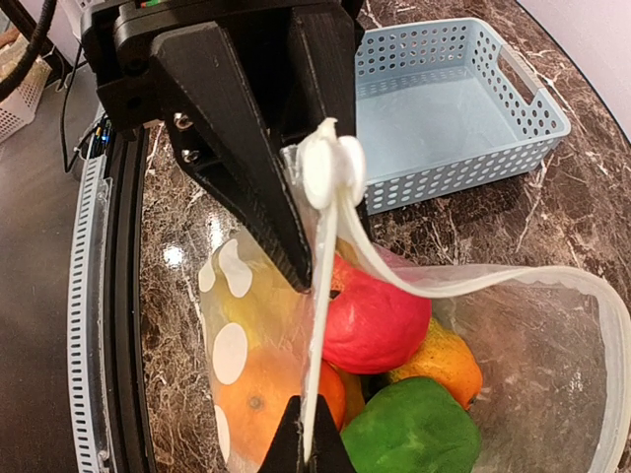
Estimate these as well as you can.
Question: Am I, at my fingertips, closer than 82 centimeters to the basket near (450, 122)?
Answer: yes

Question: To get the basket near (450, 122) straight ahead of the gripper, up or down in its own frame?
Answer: up

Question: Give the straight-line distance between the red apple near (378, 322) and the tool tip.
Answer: 7.1 centimeters

